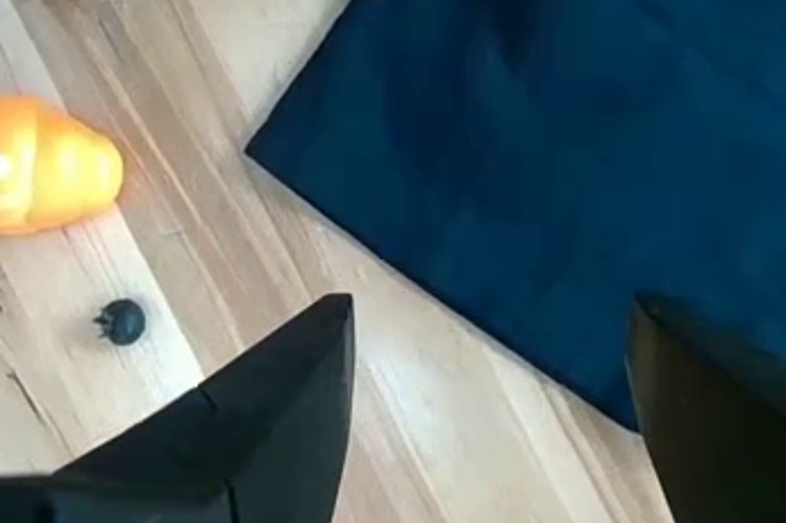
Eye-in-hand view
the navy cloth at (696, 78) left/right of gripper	Right
